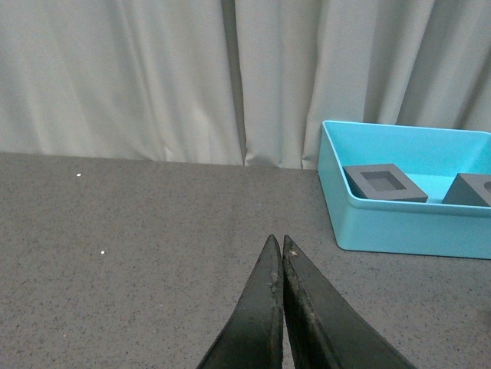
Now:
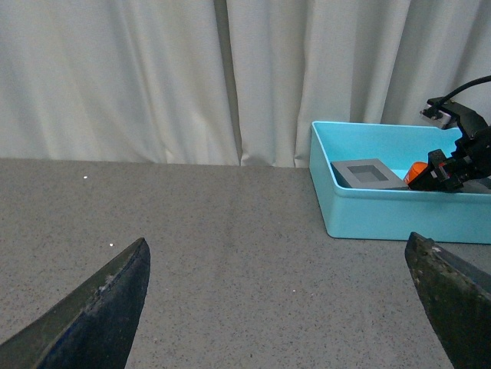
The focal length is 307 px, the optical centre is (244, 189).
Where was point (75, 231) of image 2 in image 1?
[64, 235]
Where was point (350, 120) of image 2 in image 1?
[364, 120]
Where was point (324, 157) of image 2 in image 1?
[335, 161]
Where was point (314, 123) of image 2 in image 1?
[324, 122]
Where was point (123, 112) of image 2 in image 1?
[119, 106]
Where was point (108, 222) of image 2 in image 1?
[100, 226]
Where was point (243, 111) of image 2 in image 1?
[249, 108]
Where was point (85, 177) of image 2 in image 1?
[78, 174]
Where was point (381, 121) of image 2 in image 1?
[397, 123]
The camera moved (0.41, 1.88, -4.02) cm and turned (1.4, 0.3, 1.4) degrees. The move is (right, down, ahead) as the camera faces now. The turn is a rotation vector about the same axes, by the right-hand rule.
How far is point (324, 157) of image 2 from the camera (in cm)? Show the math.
Match in image 1: (335, 161)
Lens distortion: small
With the camera's turn undone = (335, 161) rotated by (-1.4, -0.3, -1.4) degrees = (332, 166)
Shift in y = 166 - 157 = 9 px, too small to triangulate
Depth ≈ 50.5 cm
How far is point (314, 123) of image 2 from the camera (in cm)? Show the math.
Match in image 1: (324, 122)
Lens distortion: small
With the camera's turn undone = (324, 122) rotated by (-1.4, -0.3, -1.4) degrees = (320, 128)
Shift in x = 320 - 314 = 6 px, too small to triangulate
Depth ≈ 61.5 cm
